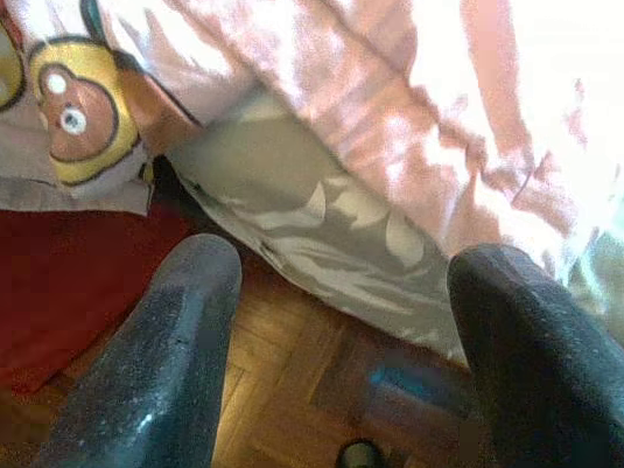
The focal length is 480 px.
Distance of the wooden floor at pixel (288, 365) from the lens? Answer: 66.6 cm.
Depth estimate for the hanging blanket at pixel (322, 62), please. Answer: 25.1 cm.
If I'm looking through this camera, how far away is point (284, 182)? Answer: 29.6 cm.
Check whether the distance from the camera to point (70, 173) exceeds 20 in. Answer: No.
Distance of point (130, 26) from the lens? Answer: 23.6 cm.
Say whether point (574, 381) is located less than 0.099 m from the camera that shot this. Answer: Yes.
